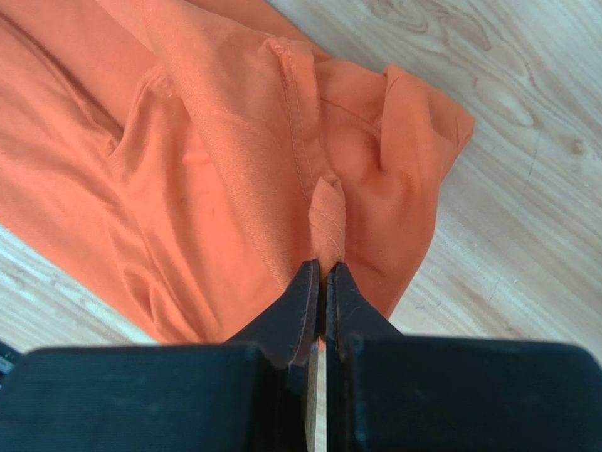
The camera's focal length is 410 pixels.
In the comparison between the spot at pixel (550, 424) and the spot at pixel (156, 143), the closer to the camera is the spot at pixel (550, 424).
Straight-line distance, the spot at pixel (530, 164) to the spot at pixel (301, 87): 14.9 cm.
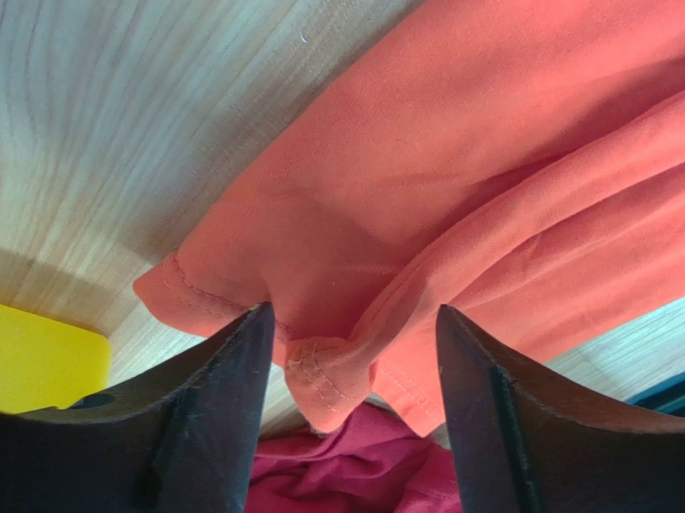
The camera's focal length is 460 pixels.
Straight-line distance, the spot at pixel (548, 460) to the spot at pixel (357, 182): 9.3 cm.
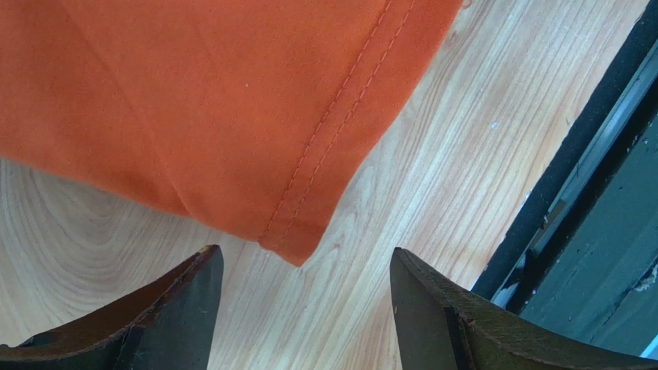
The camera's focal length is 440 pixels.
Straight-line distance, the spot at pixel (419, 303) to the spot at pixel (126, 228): 10.1 cm.
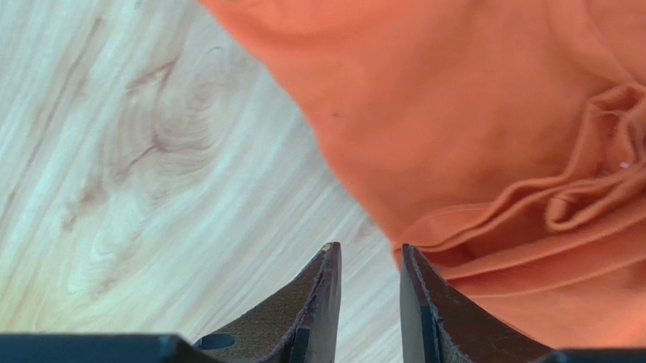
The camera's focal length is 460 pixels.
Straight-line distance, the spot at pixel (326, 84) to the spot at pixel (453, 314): 13.1 cm.
